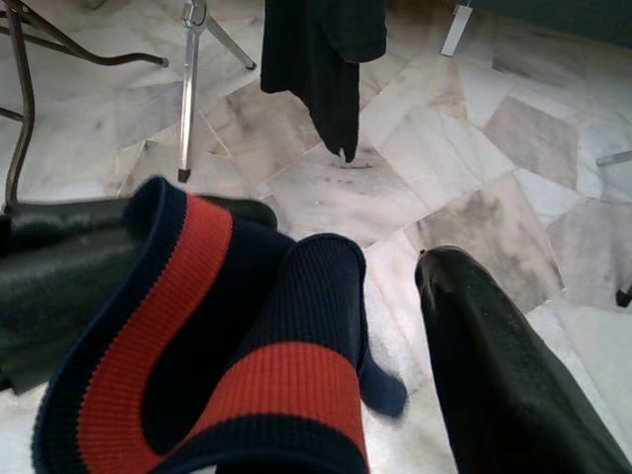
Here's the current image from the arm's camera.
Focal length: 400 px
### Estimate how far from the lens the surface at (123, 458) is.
I'd estimate 7.0 centimetres.

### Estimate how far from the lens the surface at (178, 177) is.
I'd estimate 100.0 centimetres.

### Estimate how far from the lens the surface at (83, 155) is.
I'd estimate 102.9 centimetres.

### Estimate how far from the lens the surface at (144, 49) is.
I'd estimate 124.2 centimetres.

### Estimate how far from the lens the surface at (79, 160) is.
I'd estimate 102.2 centimetres.

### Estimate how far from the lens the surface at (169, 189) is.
I'd estimate 7.6 centimetres.

